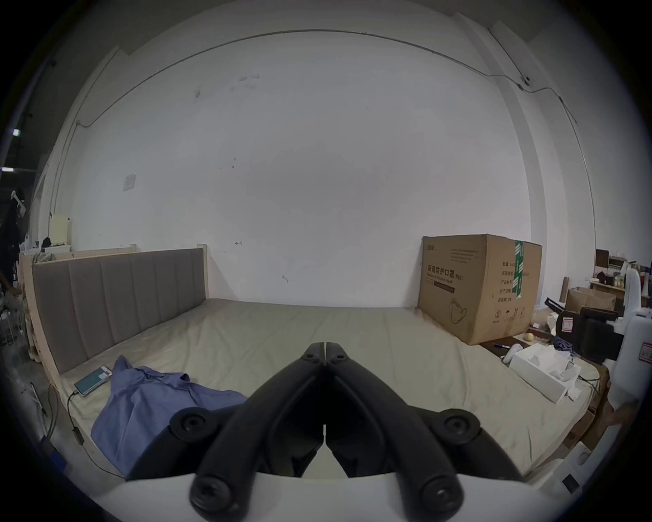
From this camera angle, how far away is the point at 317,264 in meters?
1.225

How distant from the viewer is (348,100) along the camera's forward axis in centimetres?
112.2

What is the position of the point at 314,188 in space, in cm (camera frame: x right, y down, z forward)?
(-7.7, -47.1, 118.3)

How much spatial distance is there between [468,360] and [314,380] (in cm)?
78.2

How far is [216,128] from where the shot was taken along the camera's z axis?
1123mm

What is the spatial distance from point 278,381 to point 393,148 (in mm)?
1463

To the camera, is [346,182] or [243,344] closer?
[243,344]

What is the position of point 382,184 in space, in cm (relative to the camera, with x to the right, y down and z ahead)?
(37.1, -51.1, 118.3)

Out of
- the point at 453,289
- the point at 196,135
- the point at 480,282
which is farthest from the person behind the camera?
the point at 196,135

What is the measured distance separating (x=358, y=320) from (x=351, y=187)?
32.08 inches

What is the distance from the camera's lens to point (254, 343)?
688mm

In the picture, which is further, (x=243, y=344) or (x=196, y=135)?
(x=196, y=135)

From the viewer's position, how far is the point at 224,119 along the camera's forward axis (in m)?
1.118

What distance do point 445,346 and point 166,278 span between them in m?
1.361

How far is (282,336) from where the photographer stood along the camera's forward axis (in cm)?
76.6

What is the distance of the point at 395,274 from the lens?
123.8cm

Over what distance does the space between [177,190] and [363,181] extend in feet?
4.636

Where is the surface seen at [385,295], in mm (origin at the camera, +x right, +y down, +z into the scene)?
(394, 224, 1246)

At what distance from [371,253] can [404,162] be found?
689 millimetres

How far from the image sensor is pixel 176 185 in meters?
1.154

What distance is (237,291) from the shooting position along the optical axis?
1230 mm

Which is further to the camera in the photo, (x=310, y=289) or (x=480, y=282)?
(x=310, y=289)

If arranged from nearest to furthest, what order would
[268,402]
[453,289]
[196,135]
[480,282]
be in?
[268,402] → [480,282] → [453,289] → [196,135]
